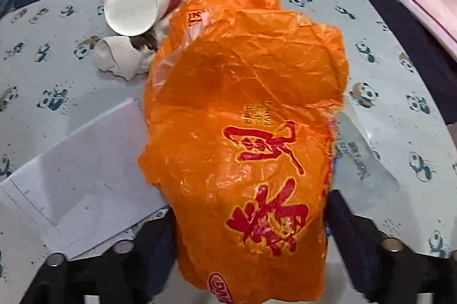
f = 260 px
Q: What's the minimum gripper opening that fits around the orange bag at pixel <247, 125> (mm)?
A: Approx. 83 millimetres
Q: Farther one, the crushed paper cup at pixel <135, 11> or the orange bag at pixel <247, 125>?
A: The crushed paper cup
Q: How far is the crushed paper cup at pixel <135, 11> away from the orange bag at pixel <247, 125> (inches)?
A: Approx. 5.8 inches
